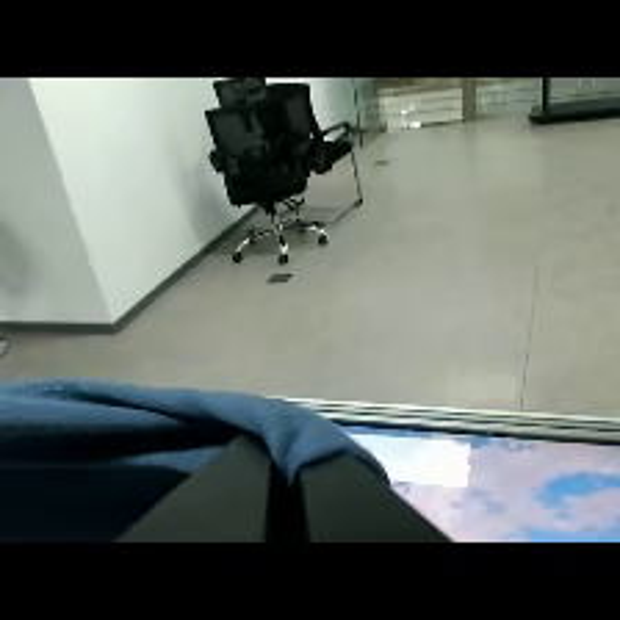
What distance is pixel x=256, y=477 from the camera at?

4.9 inches

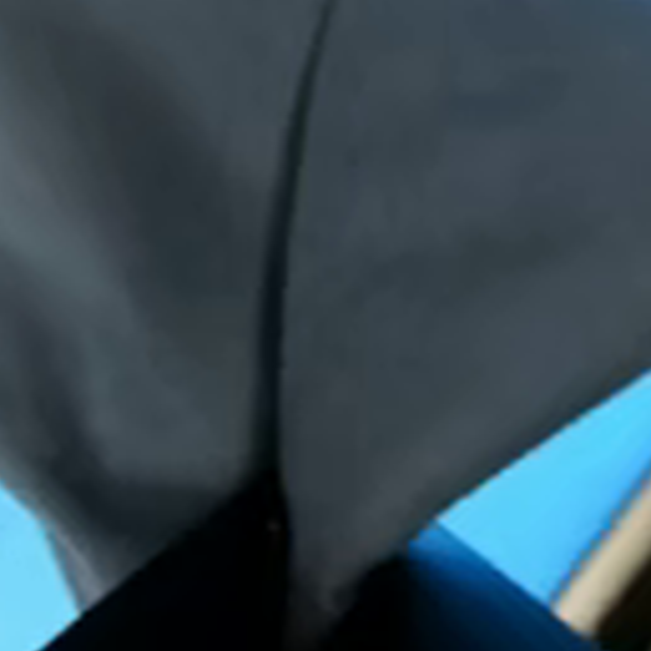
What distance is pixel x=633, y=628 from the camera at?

14.3 inches

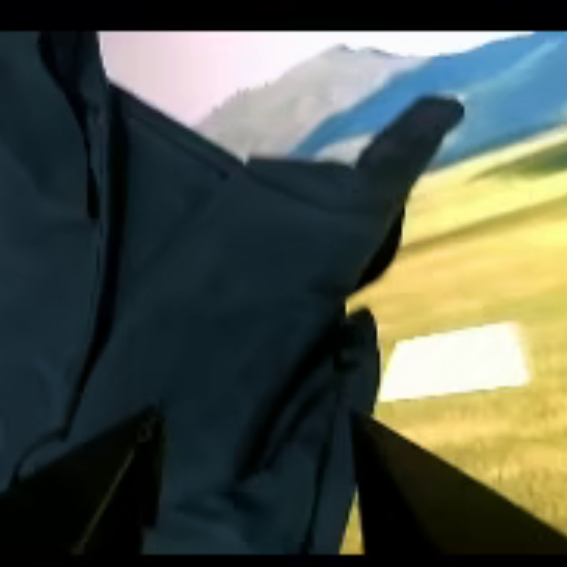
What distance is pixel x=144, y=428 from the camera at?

5.7 inches

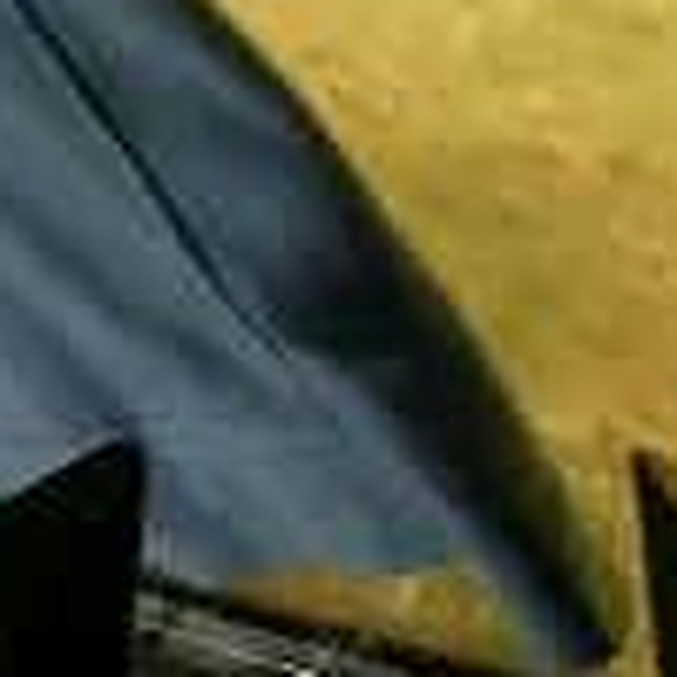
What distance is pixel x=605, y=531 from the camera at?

8.6 inches

